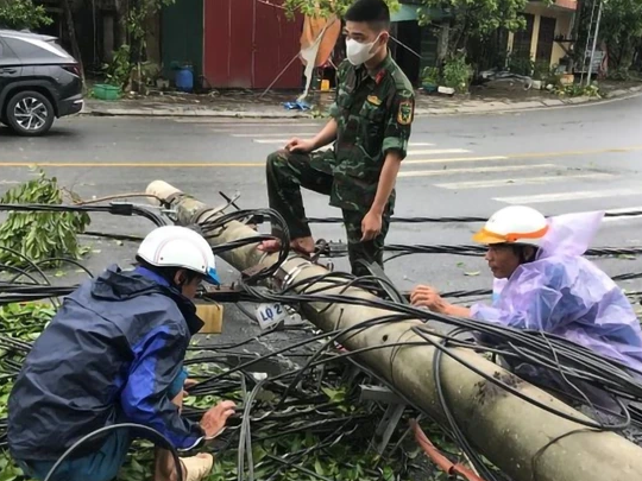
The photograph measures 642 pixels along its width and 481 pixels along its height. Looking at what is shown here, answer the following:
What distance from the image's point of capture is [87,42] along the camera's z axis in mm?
22394

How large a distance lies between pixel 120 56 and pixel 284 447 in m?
16.8

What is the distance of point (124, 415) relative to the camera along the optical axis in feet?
8.99

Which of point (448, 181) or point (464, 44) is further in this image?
point (464, 44)

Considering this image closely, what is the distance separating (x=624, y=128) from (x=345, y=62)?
1643cm

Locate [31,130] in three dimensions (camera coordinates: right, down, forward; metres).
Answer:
(-4.63, -1.77, 12.10)

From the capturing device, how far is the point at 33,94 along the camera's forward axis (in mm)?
11999

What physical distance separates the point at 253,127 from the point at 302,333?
11508mm

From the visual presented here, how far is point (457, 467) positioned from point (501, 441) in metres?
0.75

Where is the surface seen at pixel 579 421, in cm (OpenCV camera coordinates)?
(80, 56, 235)

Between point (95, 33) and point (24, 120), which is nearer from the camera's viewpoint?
point (24, 120)

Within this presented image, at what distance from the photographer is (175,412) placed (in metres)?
2.80

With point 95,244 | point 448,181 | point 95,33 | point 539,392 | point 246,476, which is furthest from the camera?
point 95,33

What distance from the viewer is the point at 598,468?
7.26 feet

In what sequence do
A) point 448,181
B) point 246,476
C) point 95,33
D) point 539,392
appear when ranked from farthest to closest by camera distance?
point 95,33 > point 448,181 > point 246,476 > point 539,392

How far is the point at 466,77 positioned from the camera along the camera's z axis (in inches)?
989

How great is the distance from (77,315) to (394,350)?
1.20 m

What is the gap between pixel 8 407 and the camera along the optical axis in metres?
2.73

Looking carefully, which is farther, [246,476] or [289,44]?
[289,44]

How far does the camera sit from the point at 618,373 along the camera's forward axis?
2651mm

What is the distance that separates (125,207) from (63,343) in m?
2.40

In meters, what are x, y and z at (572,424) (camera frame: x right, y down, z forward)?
(0.78, 0.57, 2.37)

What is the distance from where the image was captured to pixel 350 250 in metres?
4.49
